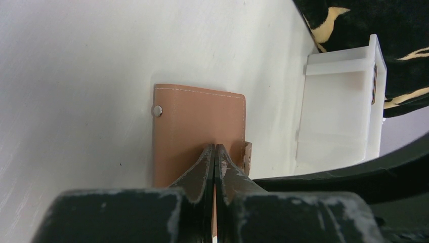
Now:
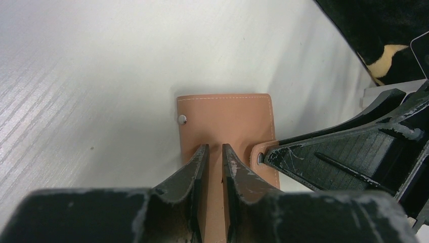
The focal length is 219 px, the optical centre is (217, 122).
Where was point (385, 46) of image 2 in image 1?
[329, 9]
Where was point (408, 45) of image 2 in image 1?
[350, 9]
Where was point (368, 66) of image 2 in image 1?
[312, 30]
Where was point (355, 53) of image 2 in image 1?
[301, 15]
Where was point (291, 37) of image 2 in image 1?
out of view
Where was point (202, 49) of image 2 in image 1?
[101, 9]
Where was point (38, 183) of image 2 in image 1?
out of view
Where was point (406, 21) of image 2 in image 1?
out of view
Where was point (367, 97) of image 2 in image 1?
[310, 65]
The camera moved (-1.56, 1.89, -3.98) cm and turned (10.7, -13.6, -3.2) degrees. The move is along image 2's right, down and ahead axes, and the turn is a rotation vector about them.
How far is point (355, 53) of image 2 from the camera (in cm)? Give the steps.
In image 1: (301, 15)
Lens distortion: small
Without the rotation = (301, 15) rotated by (-10.7, 13.6, 3.2) degrees = (364, 58)
Parallax in x = 364 - 355 = 9 px, too small to triangulate
Depth by eye: about 30.4 cm
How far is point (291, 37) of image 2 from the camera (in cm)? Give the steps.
In image 1: out of view, so can't triangulate
Depth by eye: about 22.8 cm
